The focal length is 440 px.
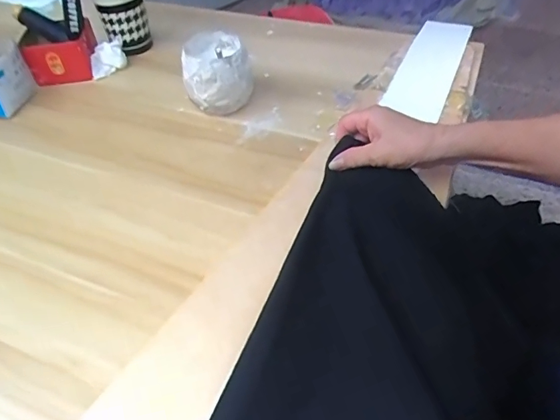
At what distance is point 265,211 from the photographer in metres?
0.46

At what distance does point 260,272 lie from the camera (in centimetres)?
40.4

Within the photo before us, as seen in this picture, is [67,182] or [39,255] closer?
[39,255]

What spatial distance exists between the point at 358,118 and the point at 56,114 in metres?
0.43

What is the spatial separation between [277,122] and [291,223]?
0.18 meters

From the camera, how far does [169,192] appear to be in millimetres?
499

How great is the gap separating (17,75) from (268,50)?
37.4 cm

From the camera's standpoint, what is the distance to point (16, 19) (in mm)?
716

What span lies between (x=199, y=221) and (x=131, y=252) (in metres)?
0.07

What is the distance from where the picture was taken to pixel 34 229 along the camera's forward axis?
18.92 inches

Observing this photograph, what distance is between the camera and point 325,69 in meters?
0.70

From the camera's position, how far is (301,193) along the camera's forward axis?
0.48 metres

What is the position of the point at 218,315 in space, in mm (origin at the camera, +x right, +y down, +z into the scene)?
(-53, 90, 378)

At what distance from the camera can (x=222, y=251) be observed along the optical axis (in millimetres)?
430

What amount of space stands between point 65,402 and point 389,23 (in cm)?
250.4

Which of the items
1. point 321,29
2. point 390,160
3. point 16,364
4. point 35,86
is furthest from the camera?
point 321,29

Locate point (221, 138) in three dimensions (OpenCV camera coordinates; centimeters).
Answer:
(-7.5, -9.1, 56.7)

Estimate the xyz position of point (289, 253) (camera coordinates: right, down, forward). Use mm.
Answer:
(9, 39, 399)

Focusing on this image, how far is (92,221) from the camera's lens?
0.48m

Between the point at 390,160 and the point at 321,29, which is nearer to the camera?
the point at 390,160

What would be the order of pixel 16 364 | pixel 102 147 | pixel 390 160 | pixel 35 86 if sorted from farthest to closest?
pixel 35 86 → pixel 102 147 → pixel 390 160 → pixel 16 364

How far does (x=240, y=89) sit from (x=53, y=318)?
0.34m

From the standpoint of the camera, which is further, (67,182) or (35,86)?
(35,86)
